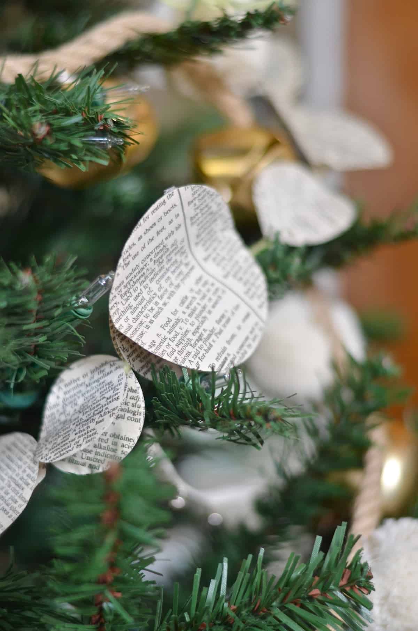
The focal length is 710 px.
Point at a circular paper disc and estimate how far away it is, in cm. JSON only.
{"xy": [80, 406], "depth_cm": 25.8}
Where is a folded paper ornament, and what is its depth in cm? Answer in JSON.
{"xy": [187, 287], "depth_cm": 26.8}
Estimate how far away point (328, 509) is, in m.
0.36
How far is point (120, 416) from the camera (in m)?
0.24
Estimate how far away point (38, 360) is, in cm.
24.1
